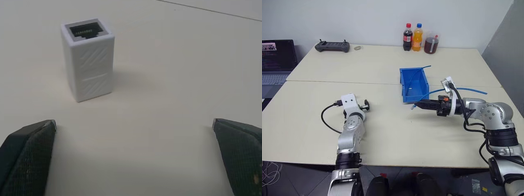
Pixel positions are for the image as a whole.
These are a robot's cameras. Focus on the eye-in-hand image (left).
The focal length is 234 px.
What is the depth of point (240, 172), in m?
0.078
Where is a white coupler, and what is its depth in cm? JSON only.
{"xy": [87, 60], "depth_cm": 9.8}
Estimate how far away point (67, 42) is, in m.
0.093
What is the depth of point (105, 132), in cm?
10.5
